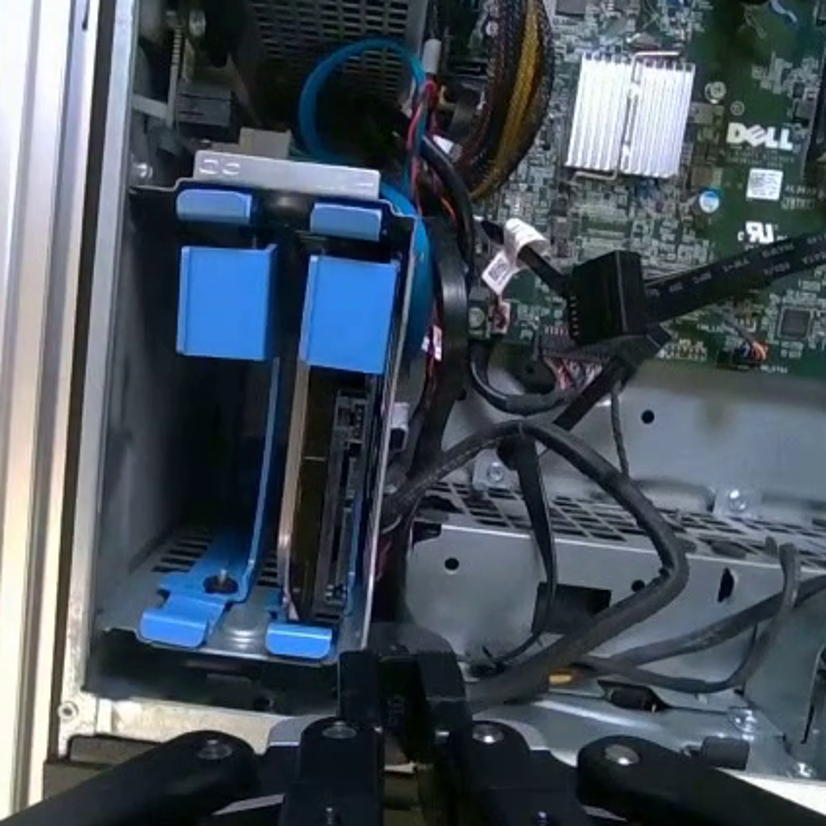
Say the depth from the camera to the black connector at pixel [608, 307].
124 millimeters.
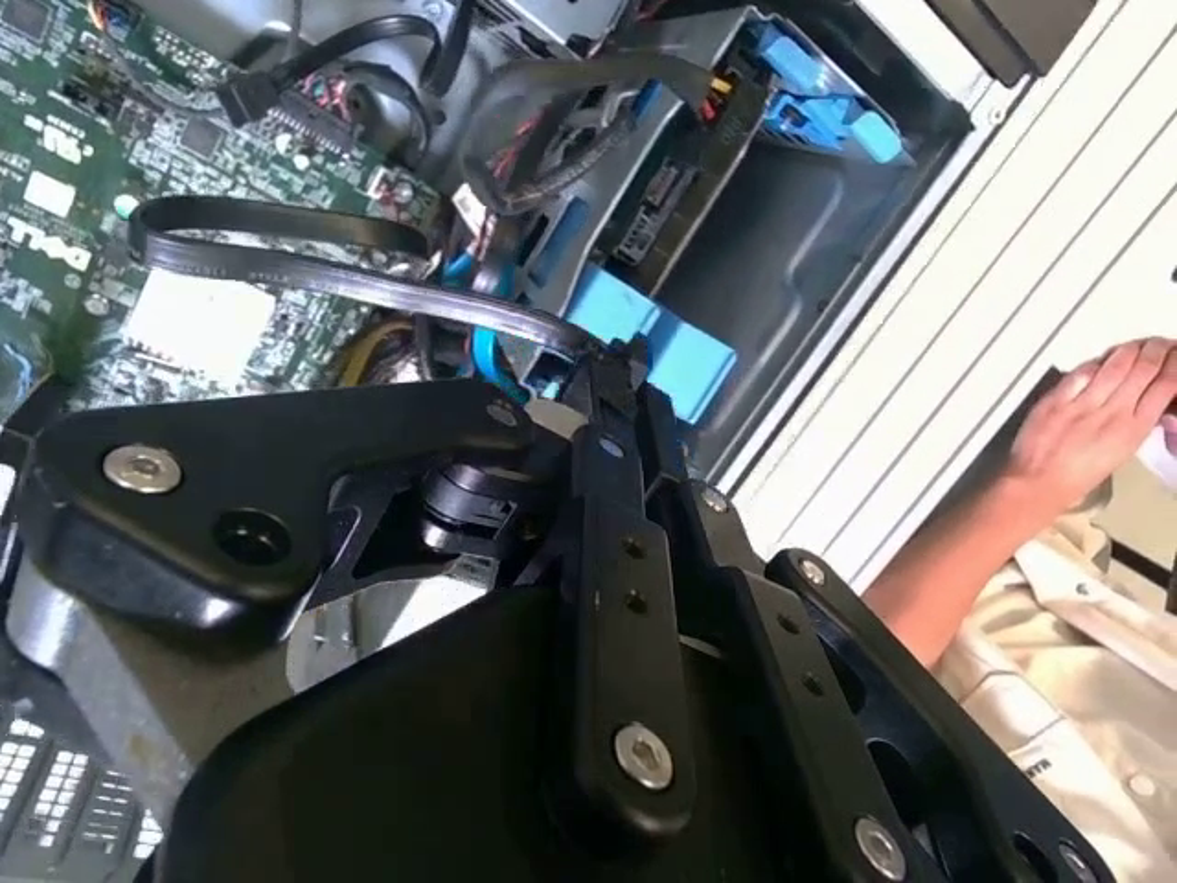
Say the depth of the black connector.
249 millimeters.
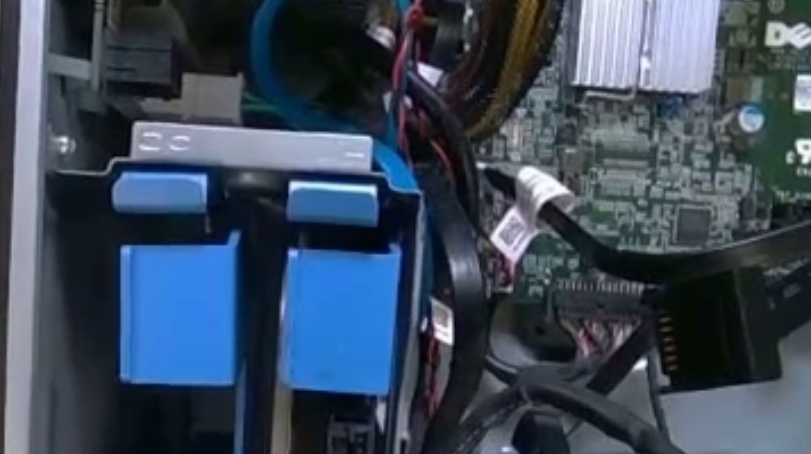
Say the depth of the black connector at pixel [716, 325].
107 millimeters.
